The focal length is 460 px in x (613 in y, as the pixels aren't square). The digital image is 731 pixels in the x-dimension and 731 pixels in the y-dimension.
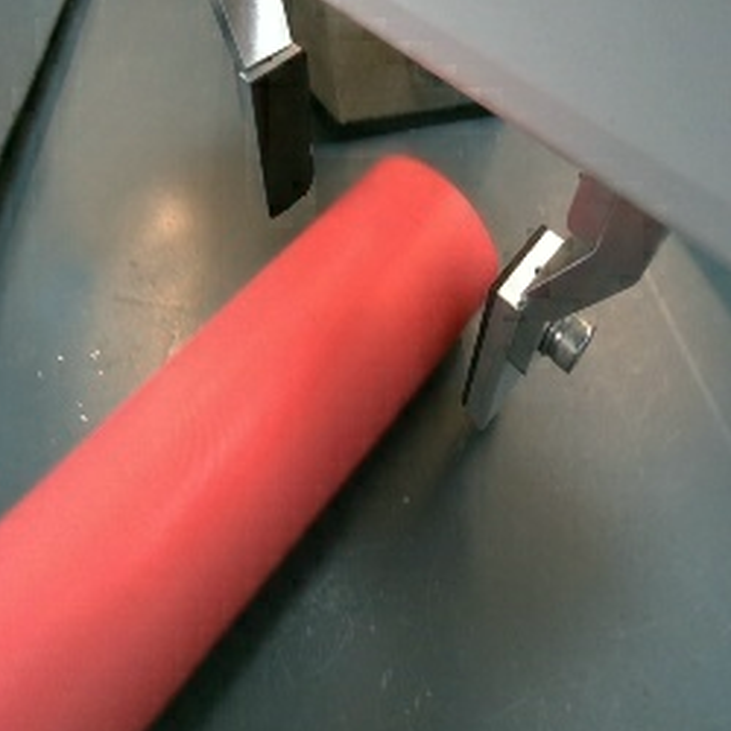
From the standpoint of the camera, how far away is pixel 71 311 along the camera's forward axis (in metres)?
0.17

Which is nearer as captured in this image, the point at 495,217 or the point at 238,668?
the point at 238,668

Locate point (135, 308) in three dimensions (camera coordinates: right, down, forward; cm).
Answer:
(-8.5, -1.6, 16.6)

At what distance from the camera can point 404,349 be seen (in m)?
0.12

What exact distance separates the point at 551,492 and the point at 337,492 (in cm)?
6.0

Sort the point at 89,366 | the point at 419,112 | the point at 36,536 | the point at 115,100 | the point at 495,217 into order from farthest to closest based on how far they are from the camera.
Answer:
1. the point at 115,100
2. the point at 419,112
3. the point at 495,217
4. the point at 89,366
5. the point at 36,536

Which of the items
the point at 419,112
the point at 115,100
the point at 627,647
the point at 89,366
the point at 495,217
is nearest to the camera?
the point at 627,647

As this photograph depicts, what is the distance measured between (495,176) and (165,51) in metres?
0.19

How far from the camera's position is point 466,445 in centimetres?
13.6

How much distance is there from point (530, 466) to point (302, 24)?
180mm

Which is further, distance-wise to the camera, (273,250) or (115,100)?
(115,100)

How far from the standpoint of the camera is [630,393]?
0.14 m

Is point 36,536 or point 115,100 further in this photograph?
point 115,100

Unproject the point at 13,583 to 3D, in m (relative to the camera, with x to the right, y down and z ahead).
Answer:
(-0.068, 0.032, 0.086)

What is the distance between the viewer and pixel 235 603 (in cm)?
10.2

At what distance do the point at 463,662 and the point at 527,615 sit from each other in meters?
0.02

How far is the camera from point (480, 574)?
12.0cm

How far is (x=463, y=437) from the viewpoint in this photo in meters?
0.14

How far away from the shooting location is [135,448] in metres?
0.10

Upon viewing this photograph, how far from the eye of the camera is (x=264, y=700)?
0.11 meters

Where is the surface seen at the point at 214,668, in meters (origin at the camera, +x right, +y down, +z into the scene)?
(-0.038, 0.057, 0.113)

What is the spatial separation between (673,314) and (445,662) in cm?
11.4

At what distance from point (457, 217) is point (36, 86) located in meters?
0.24
